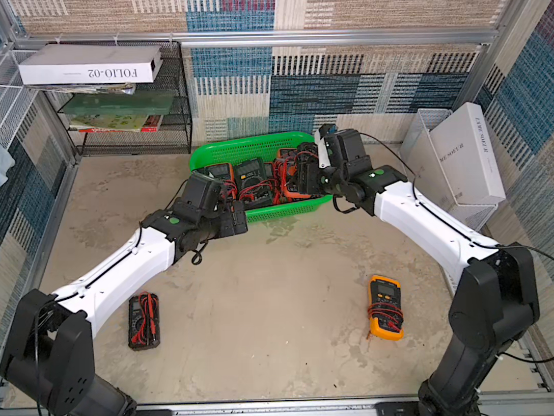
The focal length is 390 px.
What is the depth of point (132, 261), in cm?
53.2
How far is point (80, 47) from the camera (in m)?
0.932
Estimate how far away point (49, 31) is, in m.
0.944
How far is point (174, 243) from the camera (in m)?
0.587
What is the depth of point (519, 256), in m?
0.484
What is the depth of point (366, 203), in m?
0.647
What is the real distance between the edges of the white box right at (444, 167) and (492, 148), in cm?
11.3
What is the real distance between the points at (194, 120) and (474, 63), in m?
0.799
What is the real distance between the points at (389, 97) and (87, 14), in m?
0.846
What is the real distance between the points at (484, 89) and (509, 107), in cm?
12.1
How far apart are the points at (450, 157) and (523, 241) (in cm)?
25.8
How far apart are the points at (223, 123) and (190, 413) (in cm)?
77.7
